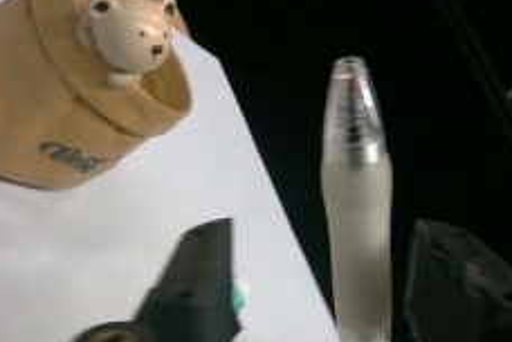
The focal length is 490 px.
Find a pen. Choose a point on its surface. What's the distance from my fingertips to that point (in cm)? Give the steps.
Where the fingertips would meet: pixel (319, 275), depth ≈ 11.4 cm
Pen: pixel (355, 160), depth ≈ 7.7 cm
Ahead = object depth - fingertip depth = 7.7 - 11.4 = -3.7 cm
Right of the fingertips ≈ 0.3 cm
Down from the fingertips ≈ -2.1 cm
Distance = sqrt(ahead^2 + right^2 + down^2) = sqrt((-3.7)^2 + 0.3^2 + (-2.1)^2) = 4.3 cm
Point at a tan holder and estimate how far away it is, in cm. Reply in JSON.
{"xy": [34, 120], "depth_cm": 18.7}
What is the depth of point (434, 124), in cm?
109.7
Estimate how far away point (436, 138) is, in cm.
109.4
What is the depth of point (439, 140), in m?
1.092
